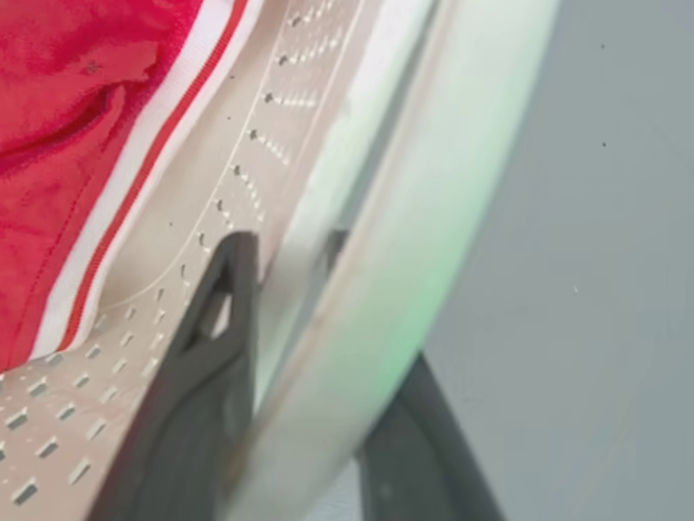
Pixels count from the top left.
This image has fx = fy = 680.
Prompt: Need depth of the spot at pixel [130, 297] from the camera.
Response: 20.6 cm

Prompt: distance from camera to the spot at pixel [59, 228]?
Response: 18.1 cm

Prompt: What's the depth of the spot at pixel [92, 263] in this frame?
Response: 18.4 cm

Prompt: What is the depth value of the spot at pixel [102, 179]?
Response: 18.2 cm

